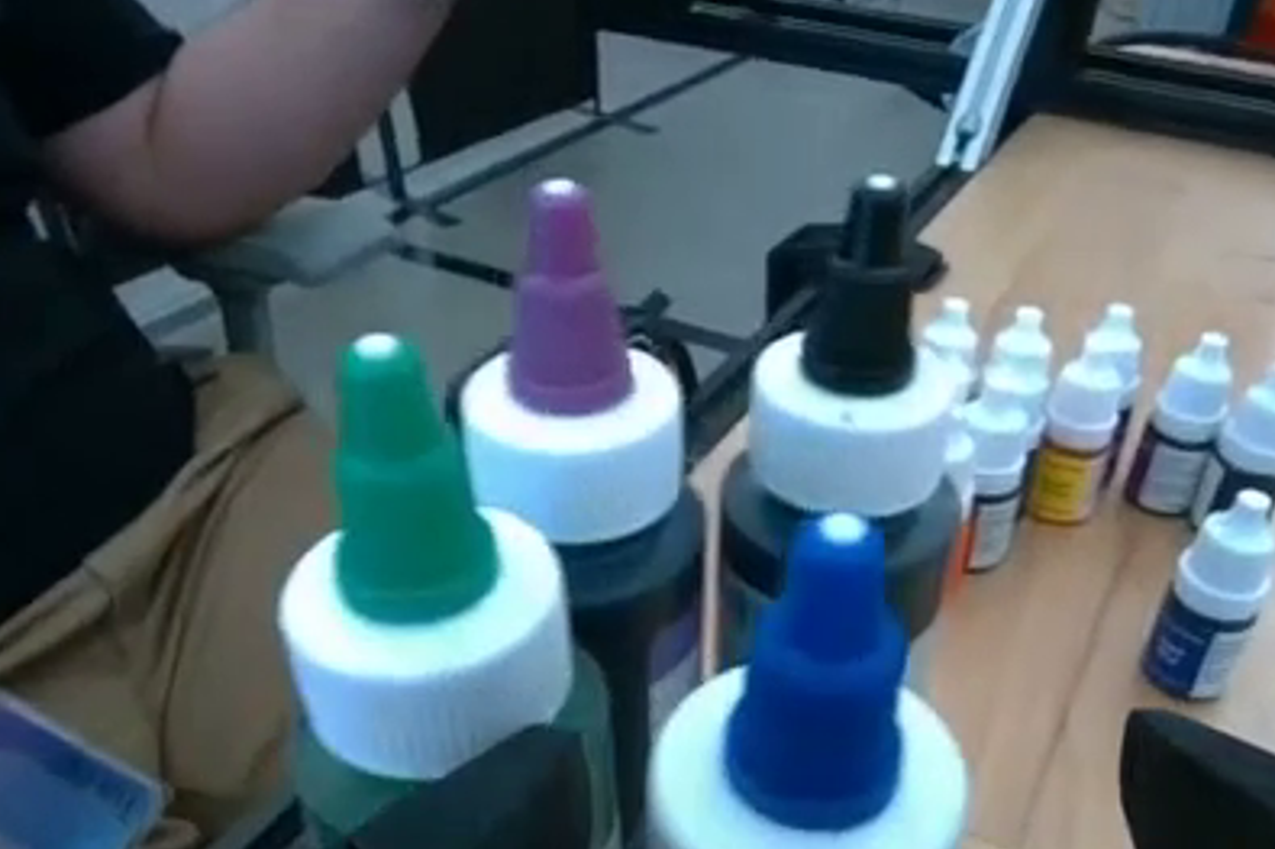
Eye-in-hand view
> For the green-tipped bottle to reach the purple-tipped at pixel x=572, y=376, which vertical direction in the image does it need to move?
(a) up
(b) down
(a)
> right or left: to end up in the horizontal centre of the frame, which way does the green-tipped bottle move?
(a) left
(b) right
(b)
